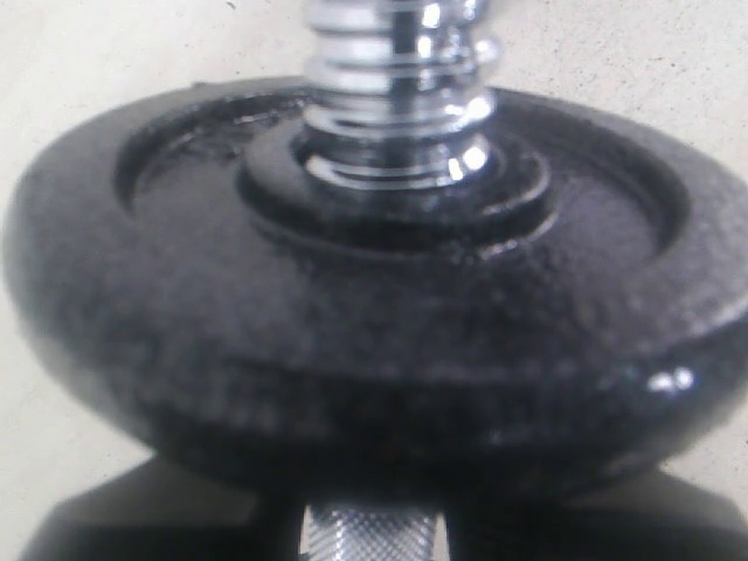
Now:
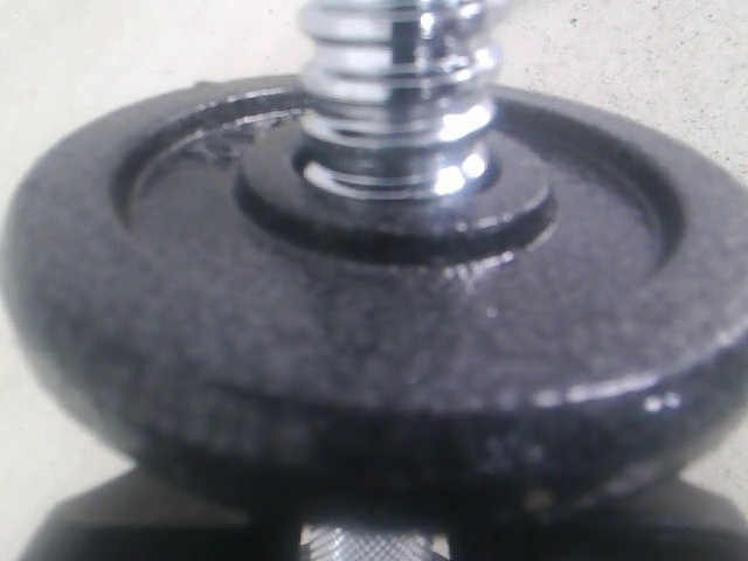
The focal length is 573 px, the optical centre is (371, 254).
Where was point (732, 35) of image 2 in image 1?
[628, 78]
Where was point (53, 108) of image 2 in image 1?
out of view
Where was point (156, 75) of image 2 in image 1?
[71, 106]
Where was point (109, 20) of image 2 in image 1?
[24, 49]
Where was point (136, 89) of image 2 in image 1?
[51, 120]
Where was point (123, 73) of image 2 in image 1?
[38, 103]
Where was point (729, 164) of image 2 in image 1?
hidden
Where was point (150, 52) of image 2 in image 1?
[65, 82]
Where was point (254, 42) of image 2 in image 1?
[171, 75]
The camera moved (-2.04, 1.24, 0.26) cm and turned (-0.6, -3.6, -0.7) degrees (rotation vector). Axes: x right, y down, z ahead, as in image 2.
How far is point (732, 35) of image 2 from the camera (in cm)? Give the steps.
Match in image 1: (628, 78)
Lens distortion: small
Corrected for the turn = (628, 78) rotated by (0.6, 3.6, 0.7) degrees = (676, 69)
Parallax in x = 676 - 732 = -56 px
Pixels from centre = 676 - 371 = 305 px
Depth = (focal length · move right - pixels from centre · move ahead) / parallax = (573 · (-2.04) - 305 · 0.26) / (-56) = (-1168.92 - 79.3) / (-56) = -1248.22 / (-56) = 22.3 cm
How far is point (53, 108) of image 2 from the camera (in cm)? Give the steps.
Match in image 1: out of view, so can't triangulate
Estimated depth ≈ 31.3 cm
